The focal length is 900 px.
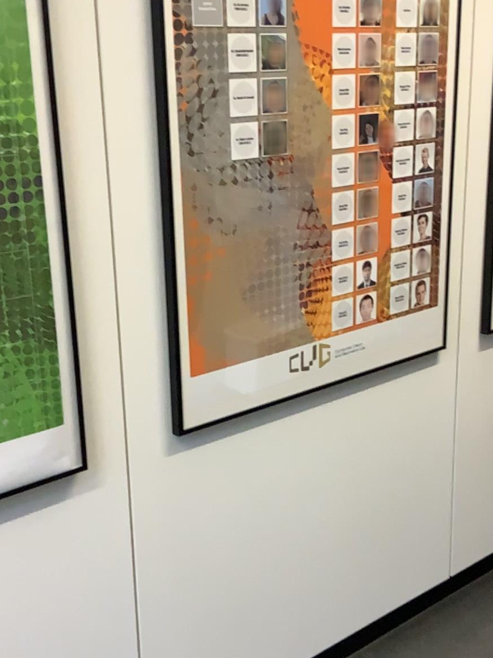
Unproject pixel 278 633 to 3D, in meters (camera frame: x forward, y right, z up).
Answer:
(2.35, 0.08, -0.79)

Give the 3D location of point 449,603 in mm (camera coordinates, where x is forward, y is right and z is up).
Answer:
(2764, 619, -839)

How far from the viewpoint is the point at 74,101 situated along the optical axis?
1.67 metres

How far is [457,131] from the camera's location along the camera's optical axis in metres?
2.40

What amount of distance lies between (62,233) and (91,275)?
105mm

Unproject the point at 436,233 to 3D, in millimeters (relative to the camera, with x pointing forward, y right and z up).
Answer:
(2428, 512, 258)

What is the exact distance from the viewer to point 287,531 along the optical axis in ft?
7.51

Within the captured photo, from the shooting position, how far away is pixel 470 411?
2.69 meters

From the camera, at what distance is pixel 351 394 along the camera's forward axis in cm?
232

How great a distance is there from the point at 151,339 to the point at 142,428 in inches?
7.6

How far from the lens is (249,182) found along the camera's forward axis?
1.94 meters

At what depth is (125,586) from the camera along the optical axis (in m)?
1.98

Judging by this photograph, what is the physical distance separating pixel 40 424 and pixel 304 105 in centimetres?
90

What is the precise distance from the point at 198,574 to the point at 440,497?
90 cm

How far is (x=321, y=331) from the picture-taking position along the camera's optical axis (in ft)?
7.16

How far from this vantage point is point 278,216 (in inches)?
79.5

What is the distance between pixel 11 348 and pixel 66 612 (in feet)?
1.98
